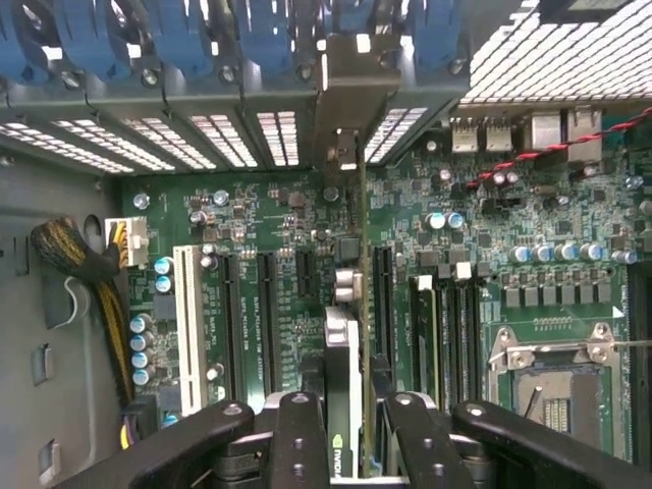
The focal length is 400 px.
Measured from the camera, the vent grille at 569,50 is 0.133 metres away.
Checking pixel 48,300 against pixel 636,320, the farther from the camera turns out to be pixel 636,320.
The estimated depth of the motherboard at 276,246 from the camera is 0.217 metres.
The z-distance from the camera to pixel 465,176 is 0.221 metres.
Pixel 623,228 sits 0.225 metres from the camera.
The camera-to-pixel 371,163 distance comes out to 0.212 metres.
